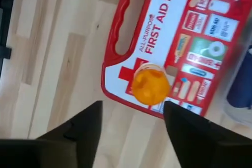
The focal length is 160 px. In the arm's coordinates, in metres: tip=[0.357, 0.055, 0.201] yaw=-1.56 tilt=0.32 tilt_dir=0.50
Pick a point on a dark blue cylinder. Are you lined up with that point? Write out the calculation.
Dark blue cylinder: at (249, 76)
Going straight down, the gripper lands at: (140, 80)
Offset right in the image ≈ 0.149 m
Offset up in the image ≈ 0.014 m
Image right, in the arm's axes = (cos(yaw), sin(yaw)) = (cos(-1.56), sin(-1.56)) = (0.011, -1.000)
Image up, in the arm's axes = (-sin(yaw), cos(yaw)) = (1.000, 0.011)
Move = offset right × image right + offset up × image up = 0.149 × (0.011, -1.000) + 0.014 × (1.000, 0.011) = (0.016, -0.149) m
Target = tip + move = (0.357, 0.055) + (0.016, -0.149) = (0.373, -0.094) m
Length of the move = √(0.016² + (-0.149)²) = 0.150 m
Lined up (within 0.02 m)? 0.150 ≥ 0.02, so no
